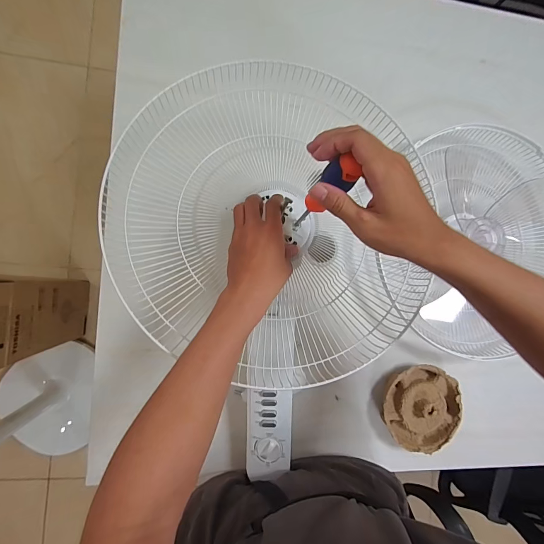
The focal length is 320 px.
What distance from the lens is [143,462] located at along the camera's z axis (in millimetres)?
278

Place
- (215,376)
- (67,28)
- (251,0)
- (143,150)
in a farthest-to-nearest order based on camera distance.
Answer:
1. (67,28)
2. (251,0)
3. (143,150)
4. (215,376)

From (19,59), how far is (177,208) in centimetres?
128.8

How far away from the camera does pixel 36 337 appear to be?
0.894 meters

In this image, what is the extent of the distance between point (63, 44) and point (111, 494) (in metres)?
1.508

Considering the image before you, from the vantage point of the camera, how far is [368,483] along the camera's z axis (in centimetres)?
49.3

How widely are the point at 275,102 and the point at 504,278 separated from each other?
1.260 ft

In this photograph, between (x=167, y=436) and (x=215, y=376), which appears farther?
(x=215, y=376)

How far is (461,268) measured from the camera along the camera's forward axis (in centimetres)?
29.1

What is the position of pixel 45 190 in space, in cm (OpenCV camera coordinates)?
(-86.7, -31.3, 124.0)

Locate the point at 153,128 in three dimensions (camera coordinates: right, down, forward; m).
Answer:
(-0.159, -0.193, 0.436)

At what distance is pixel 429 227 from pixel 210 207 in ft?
0.948

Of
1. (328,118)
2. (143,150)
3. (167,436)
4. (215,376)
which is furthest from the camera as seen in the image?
(328,118)

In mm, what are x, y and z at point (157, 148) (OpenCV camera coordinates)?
(-158, -170, 446)

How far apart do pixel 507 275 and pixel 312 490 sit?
38.1 centimetres

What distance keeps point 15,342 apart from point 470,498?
1.293 m

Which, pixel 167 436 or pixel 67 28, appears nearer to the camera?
pixel 167 436

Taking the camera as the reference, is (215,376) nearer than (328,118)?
Yes

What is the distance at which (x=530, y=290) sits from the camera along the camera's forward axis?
28.9 centimetres

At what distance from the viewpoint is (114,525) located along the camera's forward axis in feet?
0.821

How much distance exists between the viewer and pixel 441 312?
2.034ft

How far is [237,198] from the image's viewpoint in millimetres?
467

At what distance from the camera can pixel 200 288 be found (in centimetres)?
43.8
